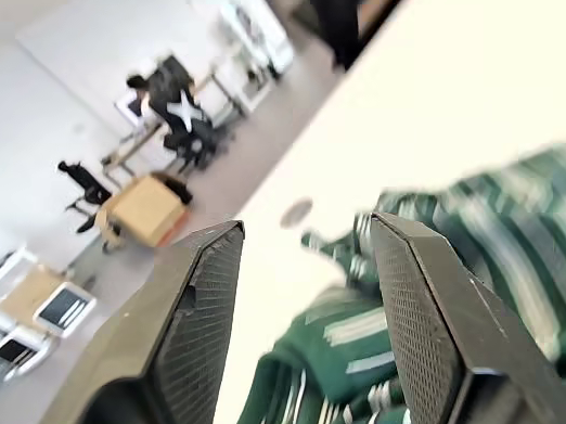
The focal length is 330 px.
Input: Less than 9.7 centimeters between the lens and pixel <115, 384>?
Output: Yes
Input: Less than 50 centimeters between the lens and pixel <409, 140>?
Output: Yes
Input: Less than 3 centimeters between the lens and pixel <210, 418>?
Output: No
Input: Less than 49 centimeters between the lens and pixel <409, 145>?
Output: Yes
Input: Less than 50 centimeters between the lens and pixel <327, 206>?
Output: Yes
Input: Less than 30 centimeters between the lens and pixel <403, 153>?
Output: No
